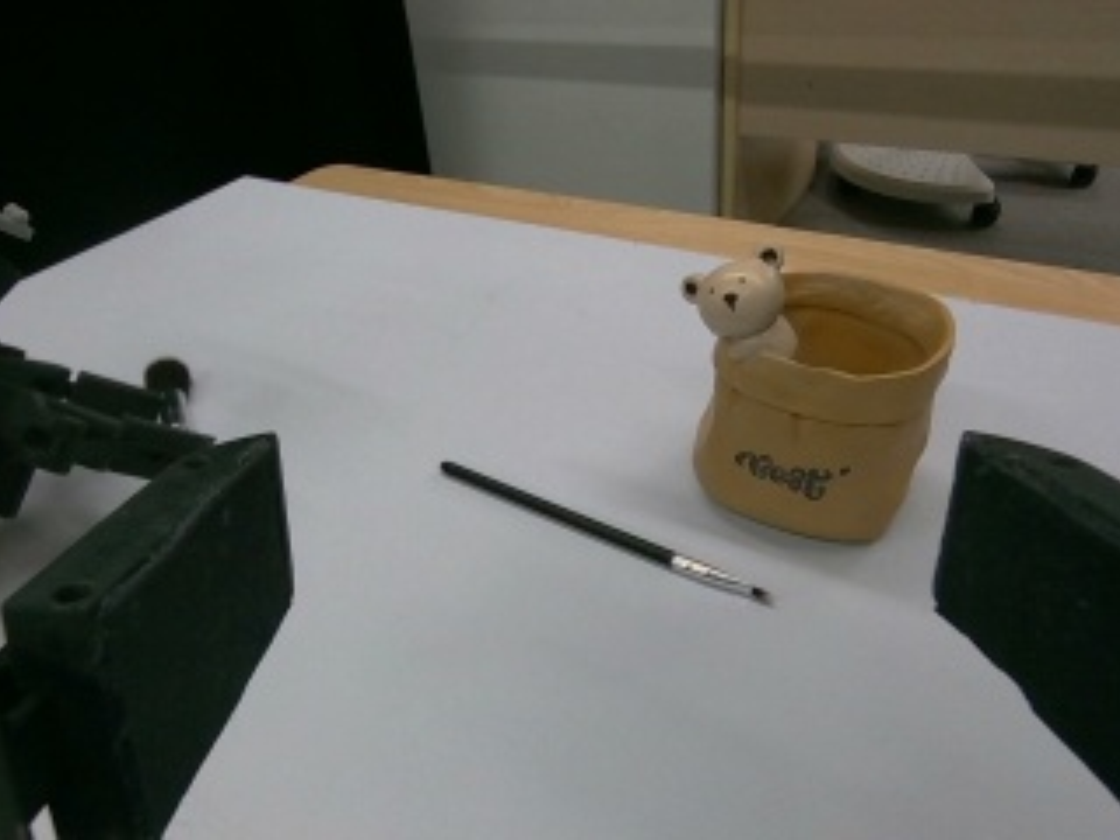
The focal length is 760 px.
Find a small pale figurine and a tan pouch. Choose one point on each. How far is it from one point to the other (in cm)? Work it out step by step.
Small pale figurine: at (733, 292), depth ~ 24.0 cm
Tan pouch: at (817, 421), depth ~ 24.8 cm
Difference across the image ~ 5.0 cm
Depth difference = 24.8 - 24.0 = 0.8 cm
Total distance = sqrt(difference across the image**2 + depth difference**2) = sqrt(5.0**2 + 0.8**2) = 5.1 cm
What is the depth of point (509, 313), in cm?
44.4
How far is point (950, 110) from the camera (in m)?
1.28
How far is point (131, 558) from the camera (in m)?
0.07
